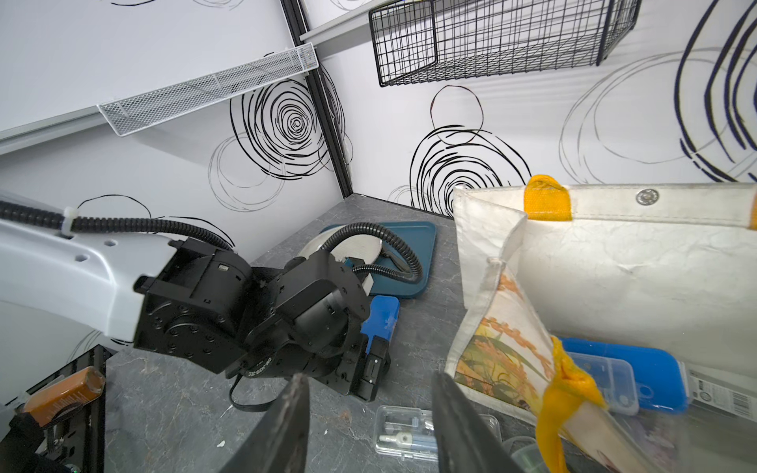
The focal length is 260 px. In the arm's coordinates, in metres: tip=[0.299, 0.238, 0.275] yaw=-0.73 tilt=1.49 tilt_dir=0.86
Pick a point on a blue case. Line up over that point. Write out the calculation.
Blue case: at (660, 386)
Spot straight below the gripper: below the image
Offset right in the image ≈ 0.221 m
Offset up in the image ≈ 0.080 m
Image right, in the arm's axes = (cos(yaw), sin(yaw)) = (cos(-0.73), sin(-0.73)) = (0.745, -0.667)
Image up, in the arm's axes = (-sin(yaw), cos(yaw)) = (0.667, 0.745)
Move = offset right × image right + offset up × image up = 0.221 × (0.745, -0.667) + 0.080 × (0.667, 0.745) = (0.218, -0.088) m
Goal = tip + move = (0.299, 0.238) + (0.218, -0.088) = (0.517, 0.150) m
Distance to move = √(0.218² + (-0.088)²) = 0.235 m
Lined up before moving (within 0.02 m)? 0.235 ≥ 0.02, so no
